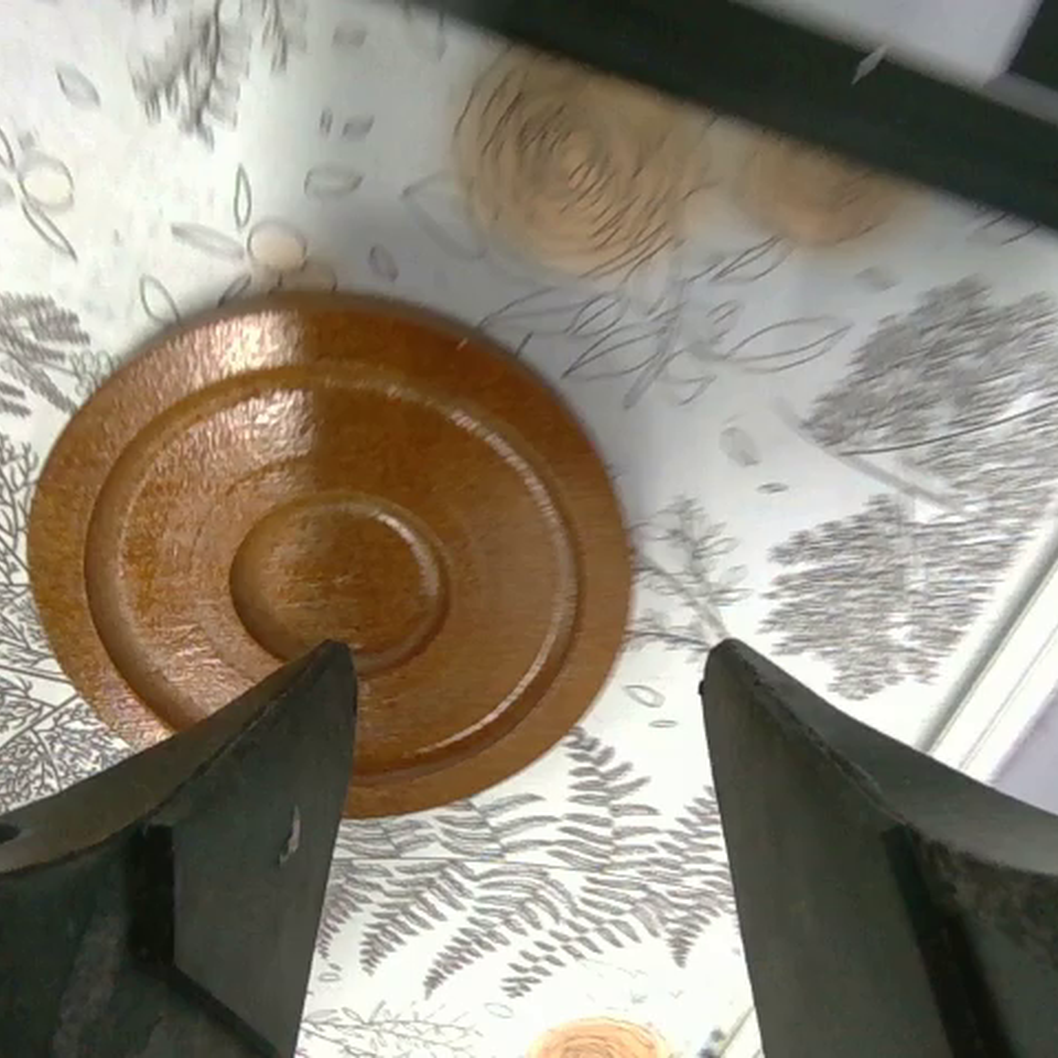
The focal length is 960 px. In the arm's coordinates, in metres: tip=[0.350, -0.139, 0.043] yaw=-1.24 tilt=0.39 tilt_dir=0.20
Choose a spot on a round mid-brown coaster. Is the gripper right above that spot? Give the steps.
Round mid-brown coaster: pixel (327, 479)
Going straight down, the gripper lands at: (520, 551)
Error right in the picture ~ -0.035 m
Error up in the picture ~ 0.016 m
Picture right, in the arm's axes = (cos(yaw), sin(yaw)) = (cos(-1.24), sin(-1.24)) = (0.325, -0.946)
Picture up, in the arm's axes = (-sin(yaw), cos(yaw)) = (0.946, 0.325)
Move = error right * picture right + error up * picture up = -0.035 * (0.325, -0.946) + 0.016 * (0.946, 0.325) = (0.004, 0.038) m
Target = tip + move = (0.350, -0.139) + (0.004, 0.038) = (0.354, -0.101) m
Length of the move = sqrt(0.004**2 + 0.038**2) = 0.038 m
Lined up (within 0.02 m)? 0.038 >= 0.02, so no
